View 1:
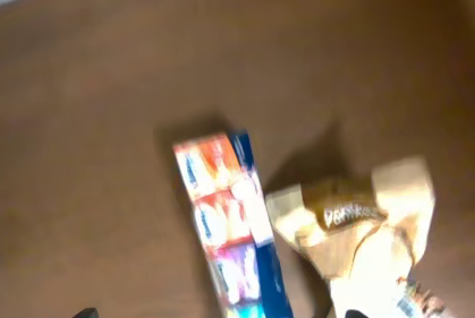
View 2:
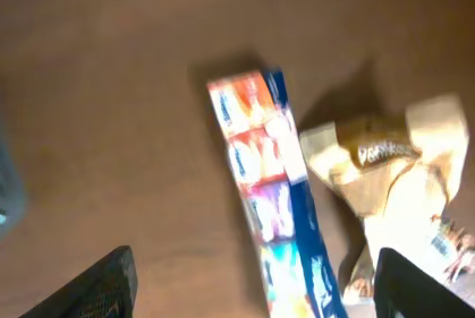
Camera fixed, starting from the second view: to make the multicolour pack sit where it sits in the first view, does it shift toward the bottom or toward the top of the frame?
toward the bottom
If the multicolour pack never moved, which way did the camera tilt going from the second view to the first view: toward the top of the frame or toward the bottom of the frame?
toward the top of the frame
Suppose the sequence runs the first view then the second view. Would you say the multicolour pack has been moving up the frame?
yes
